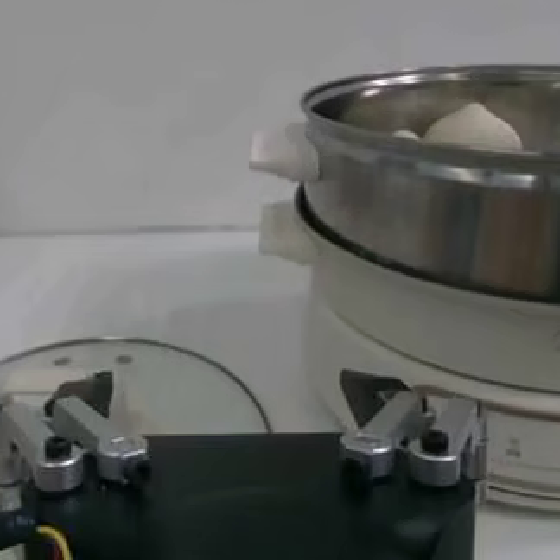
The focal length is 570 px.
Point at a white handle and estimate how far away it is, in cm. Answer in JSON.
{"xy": [284, 152], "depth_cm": 36.5}
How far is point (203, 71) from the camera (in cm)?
67.5
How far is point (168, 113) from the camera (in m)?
0.699
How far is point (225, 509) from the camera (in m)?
0.140
